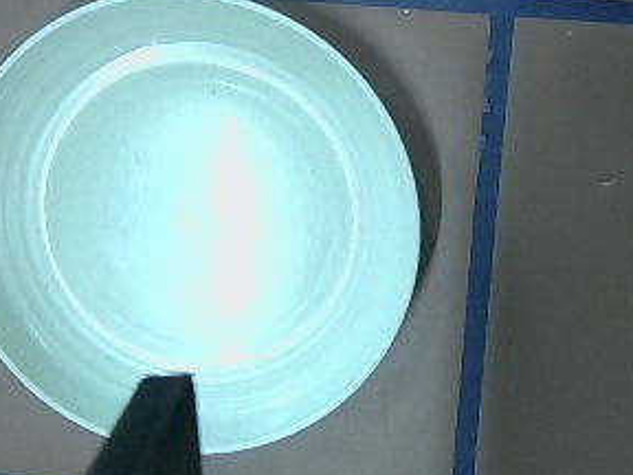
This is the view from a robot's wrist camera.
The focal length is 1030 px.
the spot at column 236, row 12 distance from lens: 41.2 cm
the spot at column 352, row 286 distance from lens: 44.3 cm
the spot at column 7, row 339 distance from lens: 46.0 cm
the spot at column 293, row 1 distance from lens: 42.7 cm
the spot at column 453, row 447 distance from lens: 46.9 cm
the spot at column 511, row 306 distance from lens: 44.8 cm
